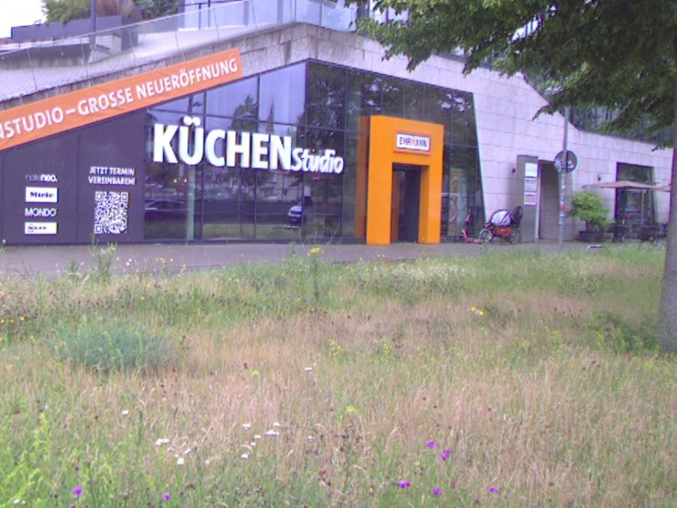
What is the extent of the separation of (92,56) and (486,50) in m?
15.0

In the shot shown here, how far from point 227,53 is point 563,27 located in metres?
13.9

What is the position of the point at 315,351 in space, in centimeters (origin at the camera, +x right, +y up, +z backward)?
(-20, -77, -704)

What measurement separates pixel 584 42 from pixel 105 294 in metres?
5.37

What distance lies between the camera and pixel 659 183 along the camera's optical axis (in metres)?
42.8

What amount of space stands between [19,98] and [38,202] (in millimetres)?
2303

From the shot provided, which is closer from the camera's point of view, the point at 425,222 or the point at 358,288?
the point at 358,288

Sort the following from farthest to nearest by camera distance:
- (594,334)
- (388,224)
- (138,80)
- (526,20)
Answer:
(388,224)
(138,80)
(526,20)
(594,334)

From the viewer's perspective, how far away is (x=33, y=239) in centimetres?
1811

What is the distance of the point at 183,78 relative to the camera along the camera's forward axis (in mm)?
21222

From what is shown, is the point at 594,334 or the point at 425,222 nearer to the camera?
the point at 594,334

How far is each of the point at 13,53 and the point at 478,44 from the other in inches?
634

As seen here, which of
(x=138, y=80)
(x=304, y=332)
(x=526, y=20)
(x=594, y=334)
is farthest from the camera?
(x=138, y=80)

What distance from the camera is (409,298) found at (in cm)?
1076

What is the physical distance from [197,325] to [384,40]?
4781 mm

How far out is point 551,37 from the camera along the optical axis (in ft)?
29.1

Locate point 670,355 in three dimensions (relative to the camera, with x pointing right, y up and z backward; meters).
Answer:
(2.70, -0.81, -7.92)

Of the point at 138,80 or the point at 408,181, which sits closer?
the point at 138,80

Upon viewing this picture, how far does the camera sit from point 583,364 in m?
6.89

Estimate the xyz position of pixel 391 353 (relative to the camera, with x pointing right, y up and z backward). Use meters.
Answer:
(0.40, -0.77, -7.04)

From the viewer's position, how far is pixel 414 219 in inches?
1204

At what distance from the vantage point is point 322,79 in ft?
150

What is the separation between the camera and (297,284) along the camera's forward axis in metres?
11.5
